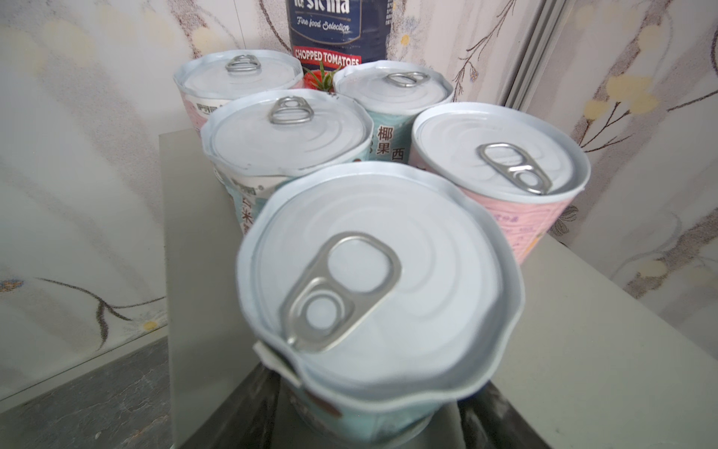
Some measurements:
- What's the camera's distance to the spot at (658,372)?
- About 109mm
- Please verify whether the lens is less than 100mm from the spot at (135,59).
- No
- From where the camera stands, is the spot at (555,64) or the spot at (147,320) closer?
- The spot at (147,320)
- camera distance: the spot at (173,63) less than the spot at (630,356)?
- No
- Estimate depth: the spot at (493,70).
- About 573mm
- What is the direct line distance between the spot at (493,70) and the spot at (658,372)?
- About 624mm
